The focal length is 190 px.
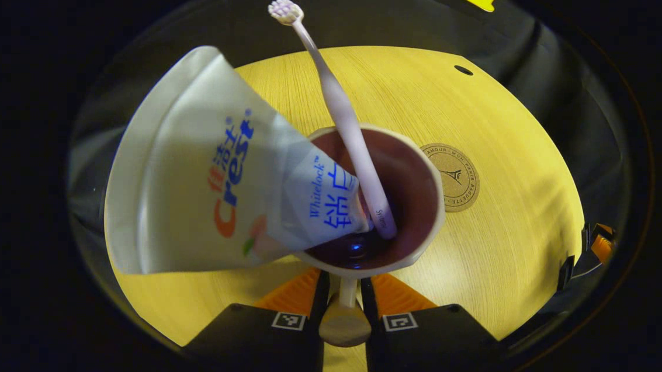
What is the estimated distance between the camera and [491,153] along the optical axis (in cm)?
19.2

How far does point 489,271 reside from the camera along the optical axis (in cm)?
13.2

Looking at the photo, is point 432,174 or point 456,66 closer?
point 432,174

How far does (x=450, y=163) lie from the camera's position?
0.19 m

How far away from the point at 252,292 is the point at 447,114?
35.4 cm

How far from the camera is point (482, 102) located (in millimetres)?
238

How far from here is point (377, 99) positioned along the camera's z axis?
234 mm

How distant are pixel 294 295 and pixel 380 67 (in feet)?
1.27

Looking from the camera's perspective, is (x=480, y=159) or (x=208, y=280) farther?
(x=480, y=159)

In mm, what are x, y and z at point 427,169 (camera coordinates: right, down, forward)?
(46, -9, 82)

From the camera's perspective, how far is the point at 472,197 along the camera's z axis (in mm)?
168

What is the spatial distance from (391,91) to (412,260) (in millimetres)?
270

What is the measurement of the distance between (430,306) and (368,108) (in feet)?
0.81

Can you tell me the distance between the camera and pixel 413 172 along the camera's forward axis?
0.09m

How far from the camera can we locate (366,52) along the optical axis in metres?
0.30

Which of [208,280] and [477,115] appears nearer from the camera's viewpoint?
[208,280]

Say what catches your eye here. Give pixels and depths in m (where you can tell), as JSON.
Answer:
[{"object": "white toothpaste tube", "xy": [207, 169]}, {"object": "round cork coaster", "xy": [457, 177], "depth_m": 0.180}, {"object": "pale toothbrush", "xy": [342, 110]}, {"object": "cream cup", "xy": [411, 181], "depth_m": 0.096}]

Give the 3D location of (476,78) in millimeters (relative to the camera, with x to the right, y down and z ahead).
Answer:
(347, -304, 277)
